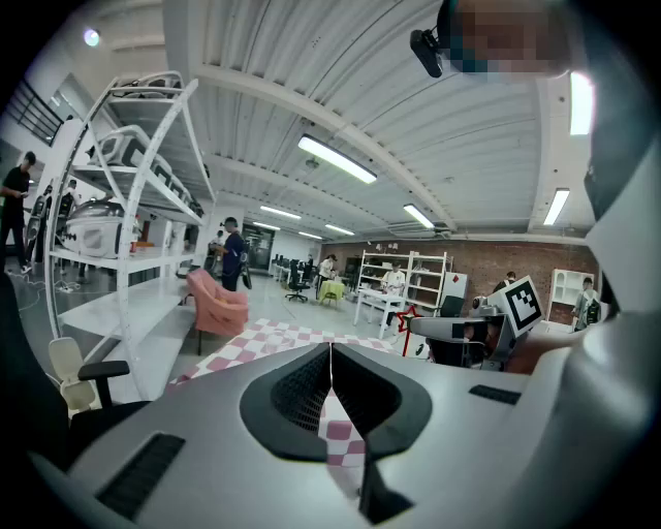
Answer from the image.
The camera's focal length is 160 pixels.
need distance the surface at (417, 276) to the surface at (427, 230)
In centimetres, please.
Around 134.4 cm.

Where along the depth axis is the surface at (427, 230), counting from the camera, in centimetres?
Around 401.4 cm.

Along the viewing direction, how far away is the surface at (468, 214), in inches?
Around 112.3 in.

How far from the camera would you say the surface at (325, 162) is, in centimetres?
Around 247.2 cm.

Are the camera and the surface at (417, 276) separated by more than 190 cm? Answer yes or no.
Yes.

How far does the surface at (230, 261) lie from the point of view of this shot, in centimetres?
Around 231.4 cm.

